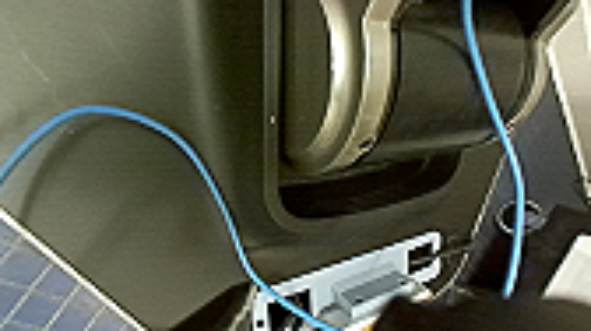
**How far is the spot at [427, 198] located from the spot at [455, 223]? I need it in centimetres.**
Just about 9.3 cm.

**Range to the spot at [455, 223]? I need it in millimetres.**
Around 341 mm.

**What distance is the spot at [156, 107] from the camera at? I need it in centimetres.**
Estimated at 18.3 cm.

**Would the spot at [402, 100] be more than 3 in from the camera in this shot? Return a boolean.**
True

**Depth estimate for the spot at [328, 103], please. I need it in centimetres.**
Its depth is about 15.3 cm.

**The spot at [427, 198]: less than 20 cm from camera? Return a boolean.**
False

